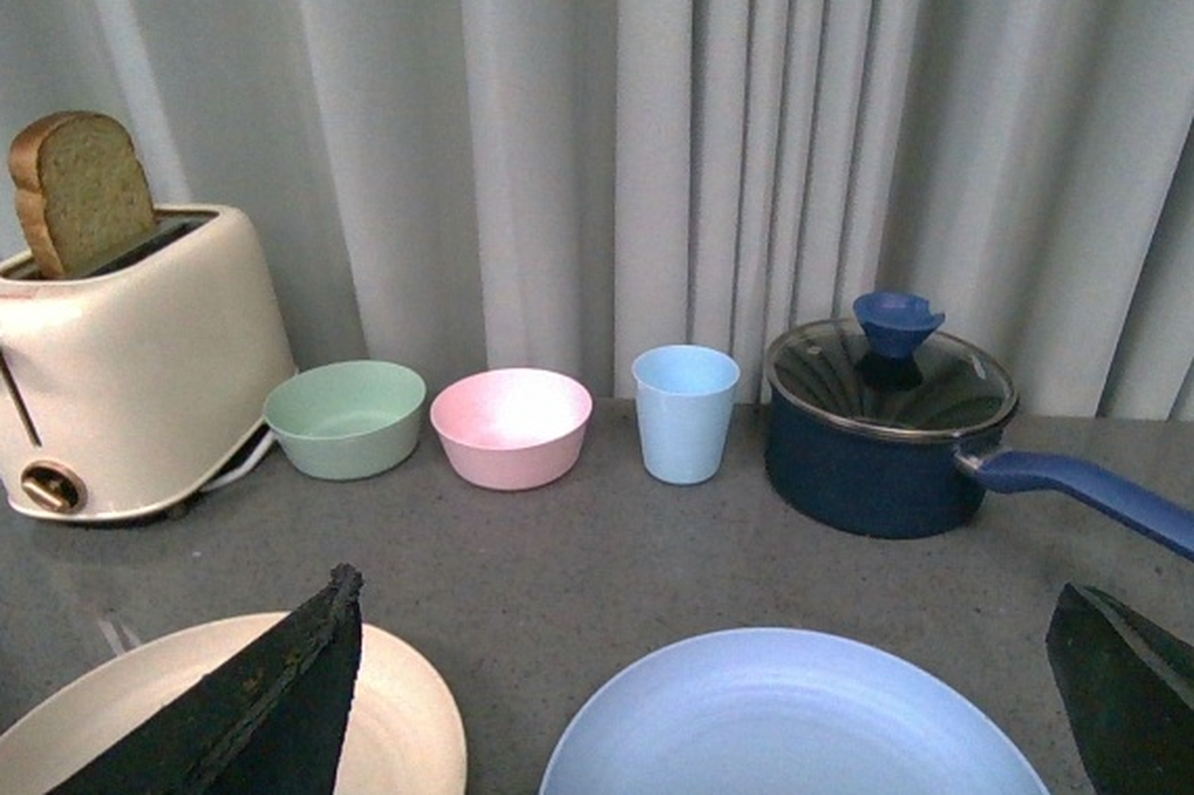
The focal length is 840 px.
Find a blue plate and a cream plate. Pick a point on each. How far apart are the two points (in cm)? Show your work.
Blue plate: pixel (808, 789), depth: about 39.1 cm
Cream plate: pixel (410, 756), depth: about 39.0 cm
Gap across the image: about 18.8 cm
Depth gap = 39.1 - 39.0 = 0.1 cm
Straight-line distance = sqrt(gap across the image^2 + depth gap^2) = sqrt(18.8^2 + 0.1^2) = 18.8 cm
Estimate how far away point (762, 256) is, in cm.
64.5
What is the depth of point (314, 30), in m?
0.563
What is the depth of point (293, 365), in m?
0.697
